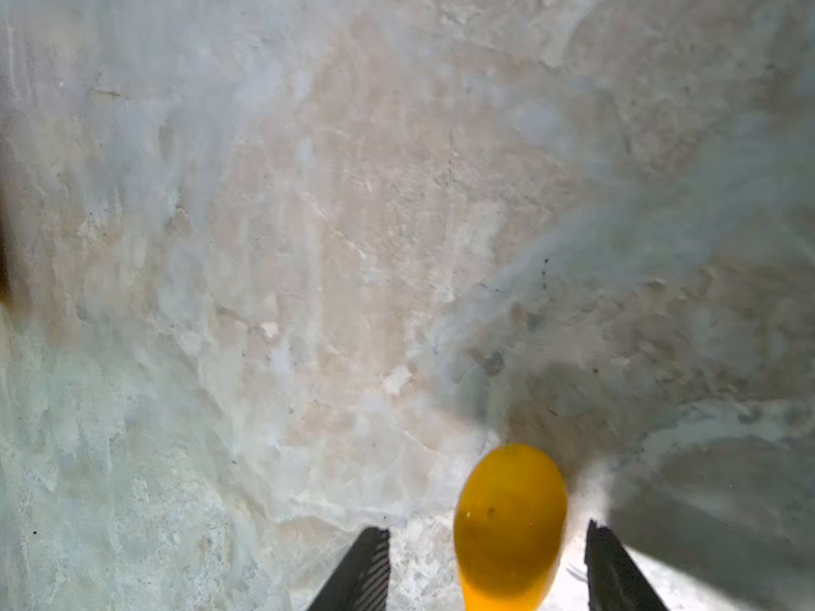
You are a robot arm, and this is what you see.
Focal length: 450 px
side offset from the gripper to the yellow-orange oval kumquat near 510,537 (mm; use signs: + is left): -7
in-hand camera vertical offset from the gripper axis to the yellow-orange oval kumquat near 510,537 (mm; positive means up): 7
